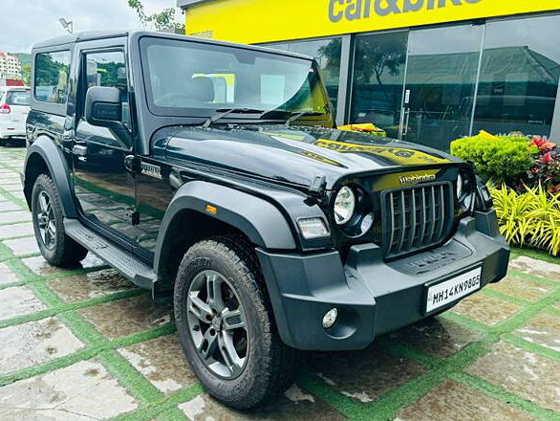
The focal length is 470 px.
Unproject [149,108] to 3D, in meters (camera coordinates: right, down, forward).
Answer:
(-0.78, -0.61, 2.82)

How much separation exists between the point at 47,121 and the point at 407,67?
6923mm

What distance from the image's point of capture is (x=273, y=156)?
224cm

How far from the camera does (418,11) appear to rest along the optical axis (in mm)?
8512

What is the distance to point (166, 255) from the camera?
2.58 metres

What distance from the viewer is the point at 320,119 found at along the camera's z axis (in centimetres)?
365

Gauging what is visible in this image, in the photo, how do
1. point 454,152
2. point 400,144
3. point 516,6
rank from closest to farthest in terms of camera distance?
1. point 400,144
2. point 454,152
3. point 516,6

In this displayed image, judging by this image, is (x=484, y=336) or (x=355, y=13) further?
(x=355, y=13)

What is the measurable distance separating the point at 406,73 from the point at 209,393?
8.07 metres

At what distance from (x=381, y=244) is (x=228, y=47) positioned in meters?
1.88

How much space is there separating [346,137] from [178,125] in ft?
3.42

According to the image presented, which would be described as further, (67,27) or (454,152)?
(67,27)

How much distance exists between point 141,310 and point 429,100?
7.23 m

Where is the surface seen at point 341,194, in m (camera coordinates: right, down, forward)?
(0.27, -0.07, 2.06)

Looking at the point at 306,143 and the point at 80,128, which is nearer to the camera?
the point at 306,143

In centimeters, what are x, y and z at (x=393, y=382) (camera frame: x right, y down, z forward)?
(61, 93, 256)

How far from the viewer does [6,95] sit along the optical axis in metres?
12.8

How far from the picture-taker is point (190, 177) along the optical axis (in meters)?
2.48

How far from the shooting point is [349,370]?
267cm

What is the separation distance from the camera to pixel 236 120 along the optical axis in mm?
3063

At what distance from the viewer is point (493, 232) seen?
2.72 meters

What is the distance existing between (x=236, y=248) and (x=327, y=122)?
1.89 m

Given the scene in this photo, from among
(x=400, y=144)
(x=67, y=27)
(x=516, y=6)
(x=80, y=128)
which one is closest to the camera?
(x=400, y=144)
